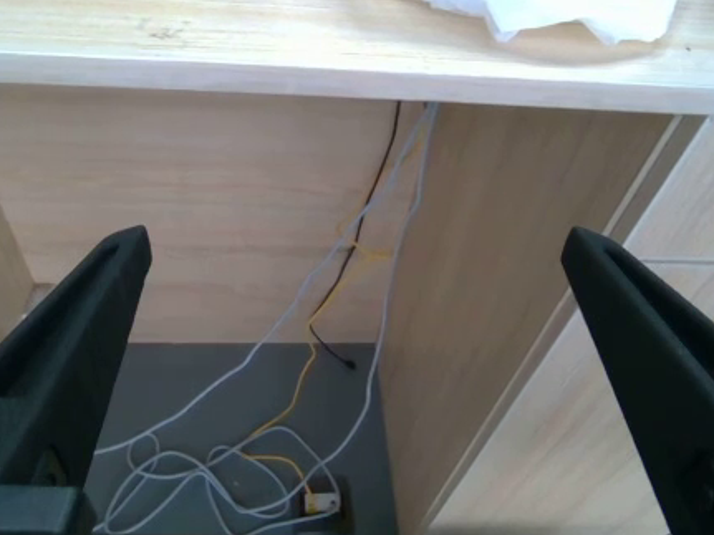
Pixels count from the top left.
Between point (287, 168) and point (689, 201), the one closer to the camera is point (689, 201).
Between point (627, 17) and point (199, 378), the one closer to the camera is point (627, 17).
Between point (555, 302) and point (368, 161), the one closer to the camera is point (555, 302).
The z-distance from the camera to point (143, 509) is 1.075 m.
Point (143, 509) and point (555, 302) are 0.934 m apart.
